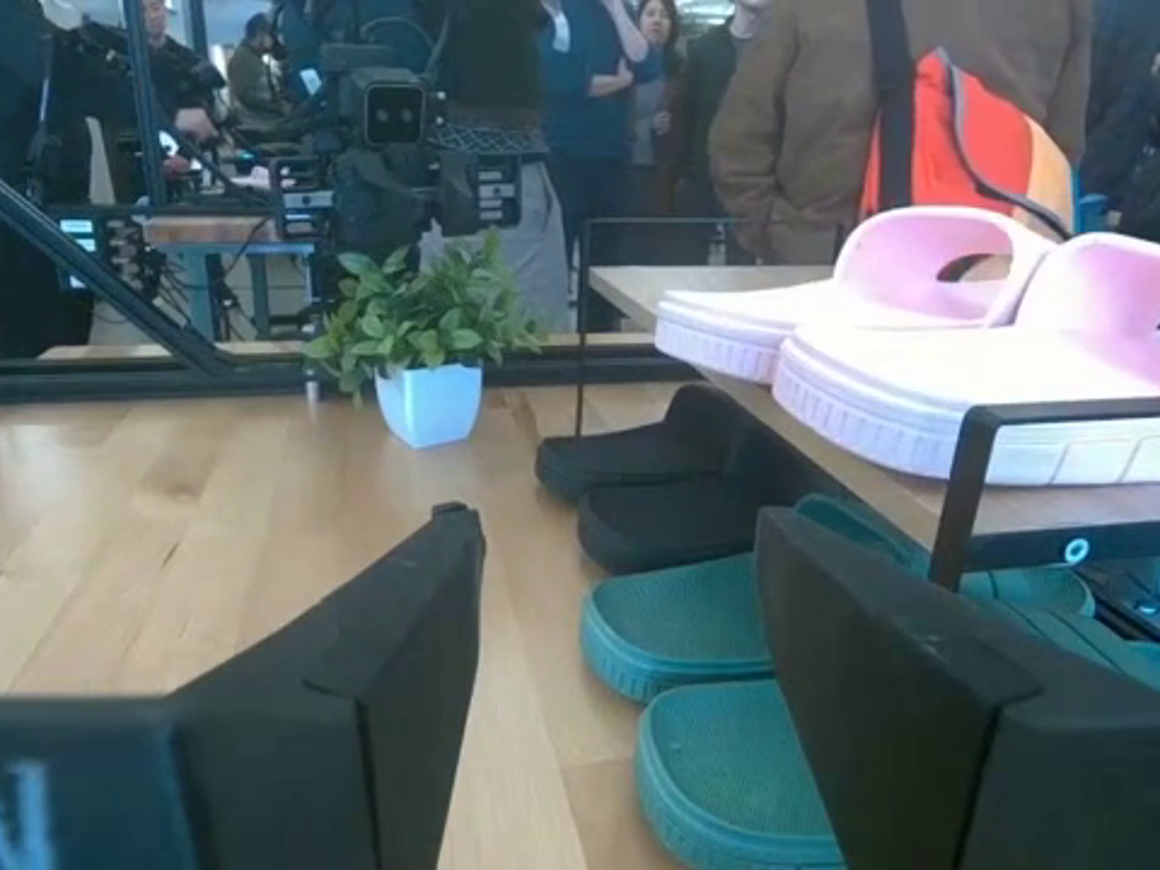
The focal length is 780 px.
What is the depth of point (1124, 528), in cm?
21.2
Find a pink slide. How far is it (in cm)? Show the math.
Location: (723, 329)
Opposite edges: (655, 341), (1048, 241)
Span in the image = √((1048 - 655)² + (341 - 241)²) = 406 px
Actual span ≈ 16.3 cm
Depth = focal length · actual span / span in the image = 780 · 16.3 / 406 = 31.3 cm
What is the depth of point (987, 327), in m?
0.30
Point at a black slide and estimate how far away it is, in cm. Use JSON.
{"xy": [665, 450], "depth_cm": 53.9}
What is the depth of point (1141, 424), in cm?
21.6
